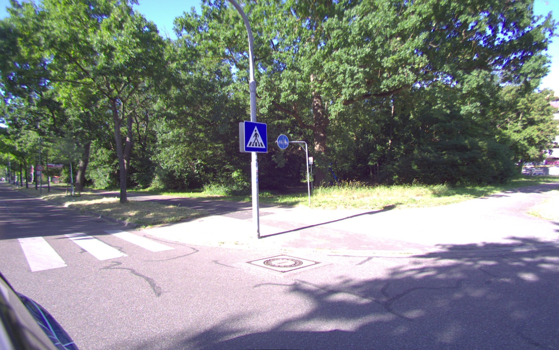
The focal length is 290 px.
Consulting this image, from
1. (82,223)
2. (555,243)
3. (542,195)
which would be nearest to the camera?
(555,243)

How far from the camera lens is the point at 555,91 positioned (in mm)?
33271

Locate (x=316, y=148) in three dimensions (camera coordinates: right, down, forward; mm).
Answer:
(3112, -1915, 21992)

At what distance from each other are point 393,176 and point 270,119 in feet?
41.3

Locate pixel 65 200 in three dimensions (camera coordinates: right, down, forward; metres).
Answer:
(-15.64, 1.89, 21.61)

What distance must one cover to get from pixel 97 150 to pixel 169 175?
14770 mm

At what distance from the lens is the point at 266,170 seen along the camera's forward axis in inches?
839

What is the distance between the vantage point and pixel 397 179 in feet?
85.4

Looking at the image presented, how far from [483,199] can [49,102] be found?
108 feet

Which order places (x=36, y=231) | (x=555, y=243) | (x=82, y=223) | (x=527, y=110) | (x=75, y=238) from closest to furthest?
(x=555, y=243) < (x=75, y=238) < (x=36, y=231) < (x=82, y=223) < (x=527, y=110)

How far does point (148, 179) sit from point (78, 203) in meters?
15.5

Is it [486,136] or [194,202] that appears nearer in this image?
[194,202]

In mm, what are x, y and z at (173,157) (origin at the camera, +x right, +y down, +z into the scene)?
(-8542, -1369, 24446)

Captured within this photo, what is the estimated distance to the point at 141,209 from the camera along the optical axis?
13374mm

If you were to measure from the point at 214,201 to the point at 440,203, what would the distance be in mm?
11547

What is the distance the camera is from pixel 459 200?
13707 mm

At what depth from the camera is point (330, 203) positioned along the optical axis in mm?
13253

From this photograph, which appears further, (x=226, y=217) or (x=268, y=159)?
(x=268, y=159)

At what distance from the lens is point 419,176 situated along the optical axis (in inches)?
984

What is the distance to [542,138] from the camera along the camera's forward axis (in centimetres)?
3173

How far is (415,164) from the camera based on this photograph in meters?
25.2

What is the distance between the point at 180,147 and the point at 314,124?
1008 cm
